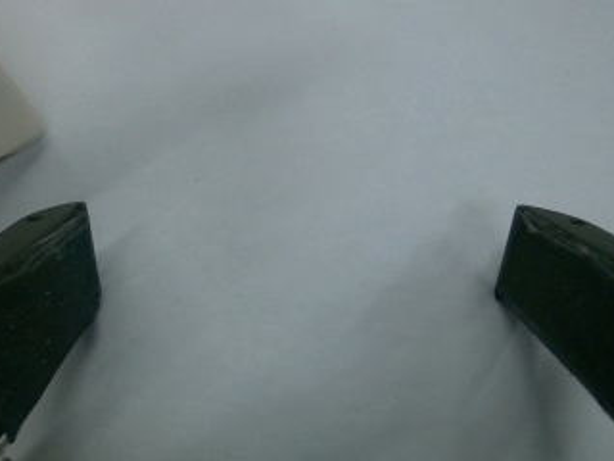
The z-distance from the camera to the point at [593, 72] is 139mm.
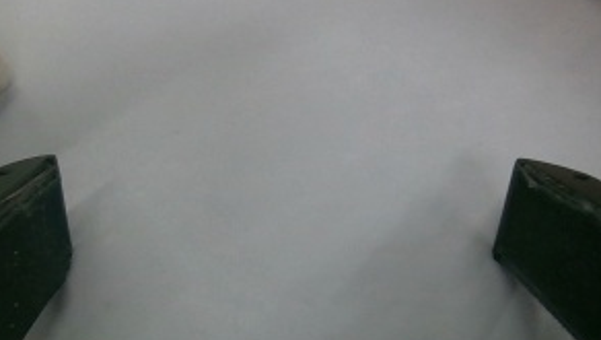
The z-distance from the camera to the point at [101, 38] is 116mm.
